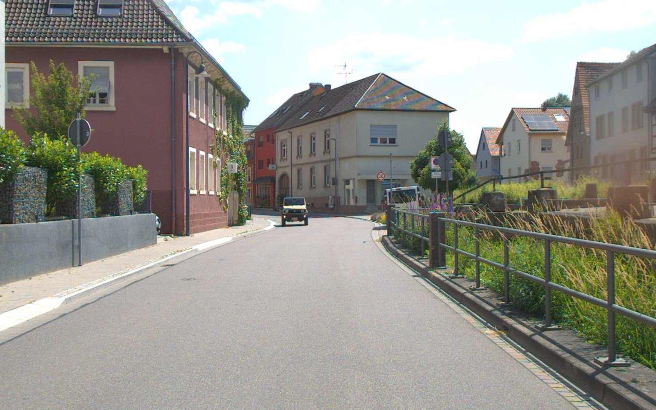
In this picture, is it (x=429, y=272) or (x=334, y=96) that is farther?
(x=334, y=96)

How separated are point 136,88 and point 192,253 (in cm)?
1046

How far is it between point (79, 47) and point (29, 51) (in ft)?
6.40

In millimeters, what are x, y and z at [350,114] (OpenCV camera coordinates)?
(2010, -7626, 63572)

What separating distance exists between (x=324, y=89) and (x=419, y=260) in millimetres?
63616

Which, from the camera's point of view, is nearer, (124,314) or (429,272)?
(124,314)

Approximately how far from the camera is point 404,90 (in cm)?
6584

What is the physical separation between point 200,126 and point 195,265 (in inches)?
644

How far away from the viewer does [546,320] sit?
28.0 feet

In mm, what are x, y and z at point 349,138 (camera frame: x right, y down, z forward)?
(1926, -5637, 63969)

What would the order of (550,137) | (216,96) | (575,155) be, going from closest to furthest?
1. (216,96)
2. (575,155)
3. (550,137)

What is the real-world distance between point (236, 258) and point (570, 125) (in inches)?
2161

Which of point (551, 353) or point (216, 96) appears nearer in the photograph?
point (551, 353)

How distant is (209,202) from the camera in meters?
34.2

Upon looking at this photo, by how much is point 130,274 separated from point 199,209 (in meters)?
17.6

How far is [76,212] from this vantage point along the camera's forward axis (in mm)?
16506

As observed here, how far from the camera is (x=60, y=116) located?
69.6 ft

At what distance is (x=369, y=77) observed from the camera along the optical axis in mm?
69478

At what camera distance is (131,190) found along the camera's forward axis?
21.3m

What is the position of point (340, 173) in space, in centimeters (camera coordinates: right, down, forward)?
(111, -273, 6599)

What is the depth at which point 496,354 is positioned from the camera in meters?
7.25

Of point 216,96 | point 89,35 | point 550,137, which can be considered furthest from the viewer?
point 550,137

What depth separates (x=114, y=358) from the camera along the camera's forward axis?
6815mm
